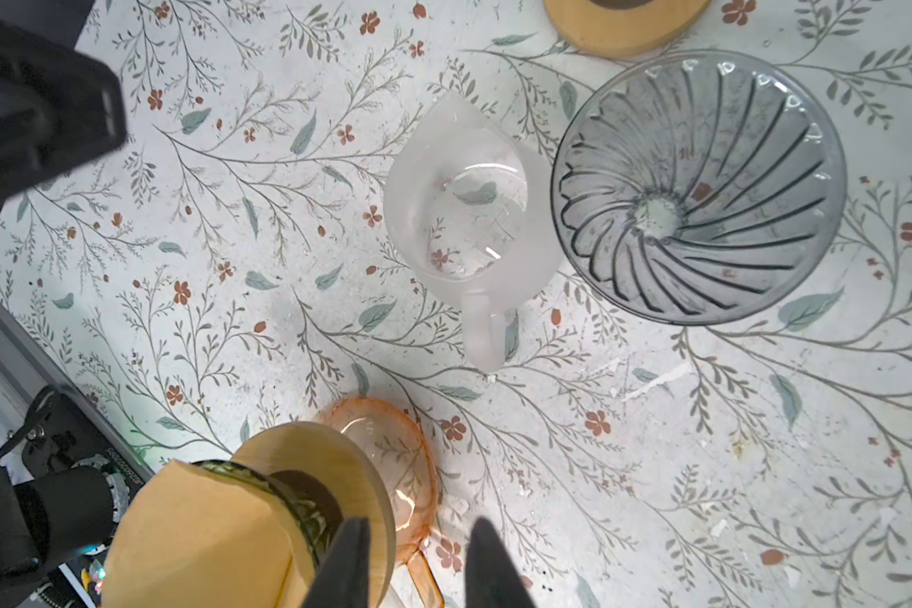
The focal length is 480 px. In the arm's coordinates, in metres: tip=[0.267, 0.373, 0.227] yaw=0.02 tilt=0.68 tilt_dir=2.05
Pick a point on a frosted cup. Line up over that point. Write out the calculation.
Frosted cup: at (467, 186)
Where the gripper would land: (533, 404)
Error right in the picture ≈ -0.037 m
Error up in the picture ≈ 0.133 m
Picture right, in the arm's axes = (cos(yaw), sin(yaw)) = (cos(0.02), sin(0.02)) = (1.000, 0.020)
Picture up, in the arm's axes = (-sin(yaw), cos(yaw)) = (-0.020, 1.000)
Move = error right × picture right + error up × picture up = -0.037 × (1.000, 0.020) + 0.133 × (-0.020, 1.000) = (-0.040, 0.132) m
Goal = tip + move = (0.267, 0.373) + (-0.040, 0.132) = (0.227, 0.505) m
Distance to move = √((-0.040)² + 0.132²) = 0.138 m
Lined up already (within 0.02 m)? 0.138 ≥ 0.02, so no
